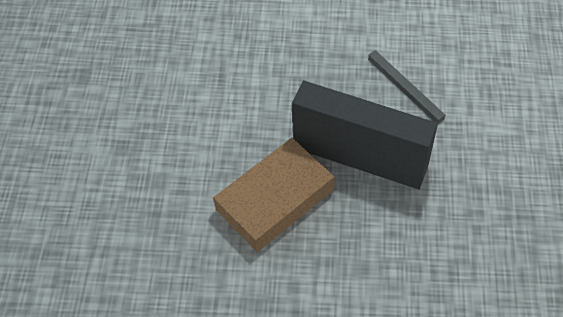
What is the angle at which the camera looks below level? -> 58 deg
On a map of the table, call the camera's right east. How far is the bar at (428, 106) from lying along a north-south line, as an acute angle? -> 34 deg
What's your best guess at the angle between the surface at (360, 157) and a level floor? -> 90 deg
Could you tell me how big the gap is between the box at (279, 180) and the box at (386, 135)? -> 0.4 centimeters
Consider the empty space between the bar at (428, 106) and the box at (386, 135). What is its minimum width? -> 7.1 centimeters
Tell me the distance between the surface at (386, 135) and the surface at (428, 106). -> 15.9 centimeters
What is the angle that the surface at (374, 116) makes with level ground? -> 0 deg
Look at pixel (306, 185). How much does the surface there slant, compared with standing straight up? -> 90 deg
